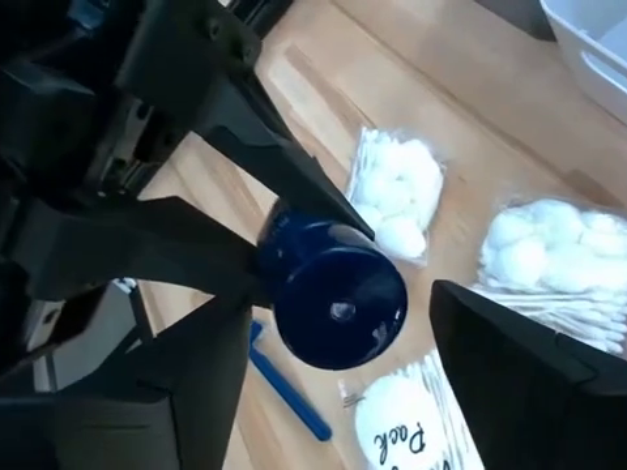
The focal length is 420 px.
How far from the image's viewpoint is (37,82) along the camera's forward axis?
0.101m

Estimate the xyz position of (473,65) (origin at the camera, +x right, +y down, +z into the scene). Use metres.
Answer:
(0.121, -0.127, 0.320)

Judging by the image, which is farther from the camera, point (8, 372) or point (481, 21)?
point (481, 21)

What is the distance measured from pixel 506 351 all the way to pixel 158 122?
0.116m

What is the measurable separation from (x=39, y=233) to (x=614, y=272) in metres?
0.259

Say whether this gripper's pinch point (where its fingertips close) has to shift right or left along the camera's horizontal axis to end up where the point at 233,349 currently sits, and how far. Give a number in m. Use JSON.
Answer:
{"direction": "left", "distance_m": 0.025}

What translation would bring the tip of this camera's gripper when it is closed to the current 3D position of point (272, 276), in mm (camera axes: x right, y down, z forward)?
(-20, -8, -8)

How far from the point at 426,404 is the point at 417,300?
73 millimetres

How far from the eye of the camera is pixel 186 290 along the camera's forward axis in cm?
44.8

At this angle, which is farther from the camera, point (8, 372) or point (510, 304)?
point (510, 304)

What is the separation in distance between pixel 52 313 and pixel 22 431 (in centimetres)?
12.4

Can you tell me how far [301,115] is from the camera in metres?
0.415

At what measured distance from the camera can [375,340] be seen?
0.089 metres

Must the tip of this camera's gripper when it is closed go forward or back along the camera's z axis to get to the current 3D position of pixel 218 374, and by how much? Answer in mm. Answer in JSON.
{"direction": "back", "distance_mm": 36}

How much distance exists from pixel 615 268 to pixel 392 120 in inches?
7.61

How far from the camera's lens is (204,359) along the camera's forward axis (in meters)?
0.067

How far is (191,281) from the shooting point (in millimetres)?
121

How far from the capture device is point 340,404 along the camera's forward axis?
31.3 cm

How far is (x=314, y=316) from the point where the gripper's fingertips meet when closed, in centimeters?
2.3

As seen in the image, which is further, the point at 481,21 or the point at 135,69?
the point at 481,21

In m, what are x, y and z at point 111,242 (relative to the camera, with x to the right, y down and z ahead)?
(-0.055, 0.002, 0.115)

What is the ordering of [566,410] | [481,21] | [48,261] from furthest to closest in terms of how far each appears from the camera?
[481,21] > [48,261] > [566,410]

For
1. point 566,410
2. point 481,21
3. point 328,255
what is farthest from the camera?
point 481,21

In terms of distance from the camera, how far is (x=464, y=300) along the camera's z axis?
3.77 inches

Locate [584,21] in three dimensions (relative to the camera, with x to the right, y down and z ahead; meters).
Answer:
(0.162, -0.127, 0.252)

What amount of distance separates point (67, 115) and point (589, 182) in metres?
0.273

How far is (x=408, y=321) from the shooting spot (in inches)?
11.78
